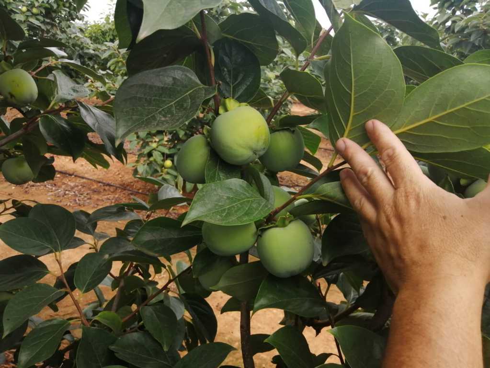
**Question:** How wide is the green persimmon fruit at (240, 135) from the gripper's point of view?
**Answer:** Approximately 0.064 m.

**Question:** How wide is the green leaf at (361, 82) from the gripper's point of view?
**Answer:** Approximately 0.077 m.

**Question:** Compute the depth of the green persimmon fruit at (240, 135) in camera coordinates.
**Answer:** Estimated at 0.579 m.

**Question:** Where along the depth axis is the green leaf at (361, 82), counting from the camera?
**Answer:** Estimated at 0.530 m.

